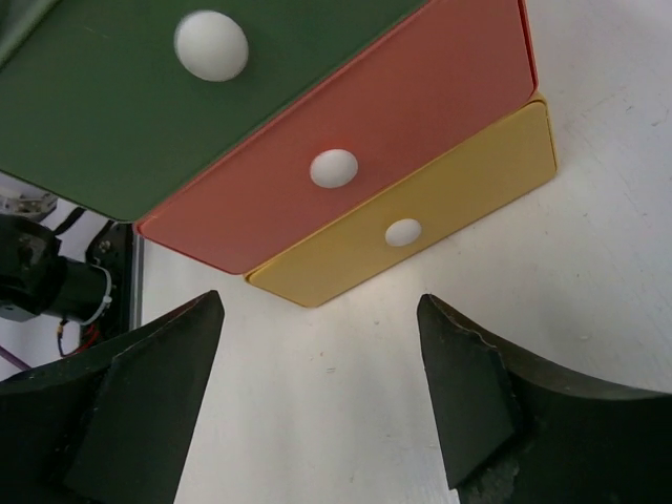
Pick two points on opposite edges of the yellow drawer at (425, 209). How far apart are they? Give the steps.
Physical size ~ 18.1 cm
Edges: (284, 297), (550, 133)
Size in the image = sqrt((550 - 284)**2 + (297 - 133)**2) = 312 px
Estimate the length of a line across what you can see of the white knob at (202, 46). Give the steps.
Physical size ~ 2.2 cm
Edges: (174, 46), (247, 46)
Size in the image = 247 - 174 = 73 px
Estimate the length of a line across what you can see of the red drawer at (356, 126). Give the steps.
Physical size ~ 18.3 cm
Edges: (163, 244), (526, 23)
Size in the image = sqrt((526 - 163)**2 + (244 - 23)**2) = 425 px
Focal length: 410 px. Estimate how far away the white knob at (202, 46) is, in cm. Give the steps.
Depth = focal length * physical size / size in the image = 410 * 2.2 / 73 = 12.4 cm
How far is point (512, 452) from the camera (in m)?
0.072
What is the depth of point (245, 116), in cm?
15.5
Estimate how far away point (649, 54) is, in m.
0.239
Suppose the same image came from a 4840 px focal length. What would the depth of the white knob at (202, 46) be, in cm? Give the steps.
Depth = focal length * physical size / size in the image = 4840 * 2.2 / 73 = 145.9 cm
